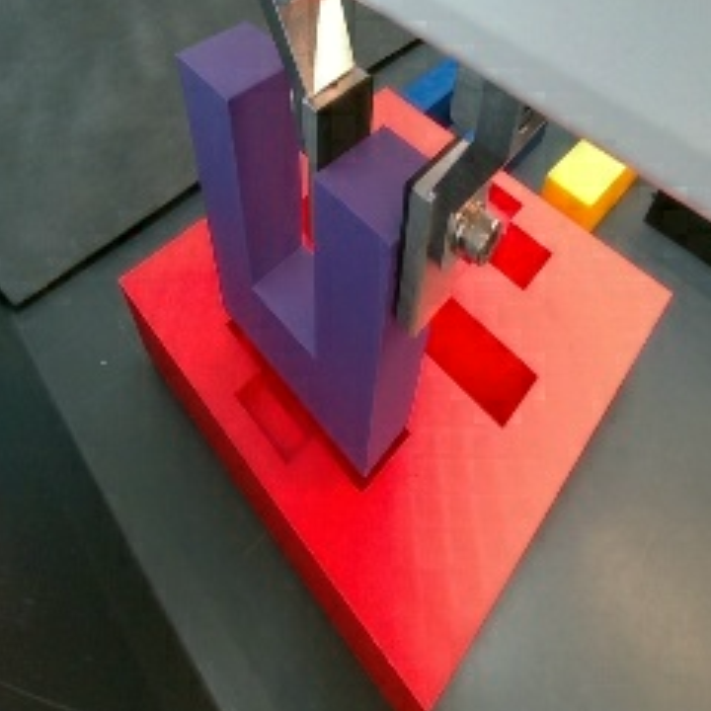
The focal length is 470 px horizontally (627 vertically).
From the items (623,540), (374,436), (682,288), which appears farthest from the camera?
(682,288)

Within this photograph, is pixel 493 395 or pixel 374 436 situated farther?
pixel 493 395

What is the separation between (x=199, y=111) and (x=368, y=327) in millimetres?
87

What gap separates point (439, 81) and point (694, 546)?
0.332m

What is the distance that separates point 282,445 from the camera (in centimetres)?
24.8

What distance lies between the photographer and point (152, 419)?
283mm

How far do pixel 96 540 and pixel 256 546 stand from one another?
7.8cm

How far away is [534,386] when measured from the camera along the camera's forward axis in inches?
9.44

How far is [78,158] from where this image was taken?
0.332m

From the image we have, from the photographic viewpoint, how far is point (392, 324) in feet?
0.468

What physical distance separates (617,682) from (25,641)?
0.251 metres

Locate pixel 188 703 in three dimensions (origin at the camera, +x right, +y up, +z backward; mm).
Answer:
(-73, -114, -199)

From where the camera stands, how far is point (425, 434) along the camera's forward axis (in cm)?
22.5

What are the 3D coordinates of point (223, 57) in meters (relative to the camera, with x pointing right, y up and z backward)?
(-0.046, 0.078, -0.161)

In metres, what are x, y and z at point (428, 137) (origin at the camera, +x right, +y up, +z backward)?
(0.052, 0.118, -0.334)

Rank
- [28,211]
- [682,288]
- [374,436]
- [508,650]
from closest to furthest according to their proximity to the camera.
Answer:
[374,436] → [508,650] → [28,211] → [682,288]

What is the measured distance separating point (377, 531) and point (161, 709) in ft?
0.329

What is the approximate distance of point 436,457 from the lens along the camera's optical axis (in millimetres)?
219

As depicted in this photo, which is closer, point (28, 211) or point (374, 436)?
point (374, 436)

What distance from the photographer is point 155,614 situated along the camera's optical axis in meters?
0.223

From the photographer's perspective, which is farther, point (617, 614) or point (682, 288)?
point (682, 288)

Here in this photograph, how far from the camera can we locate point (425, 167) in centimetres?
11.4

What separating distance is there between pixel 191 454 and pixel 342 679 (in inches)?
5.02
